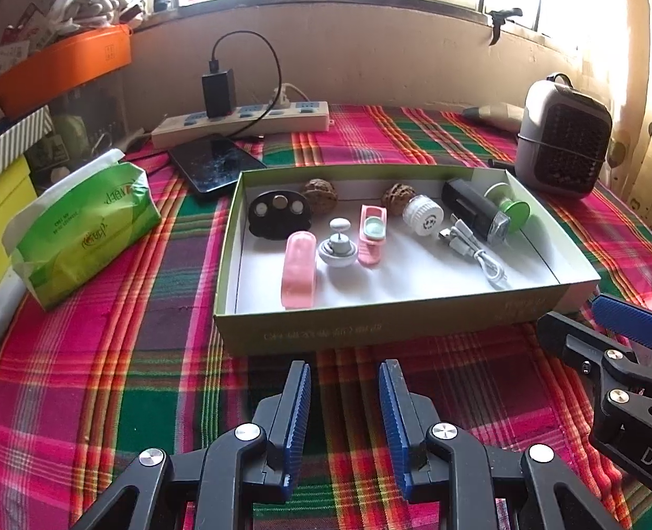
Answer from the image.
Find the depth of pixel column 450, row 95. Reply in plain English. 53.8 centimeters or so.
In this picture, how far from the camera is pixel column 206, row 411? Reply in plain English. The depth is 14.2 centimeters.
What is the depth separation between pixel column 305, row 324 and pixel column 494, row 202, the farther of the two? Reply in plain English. Depth difference is 9.8 centimeters.
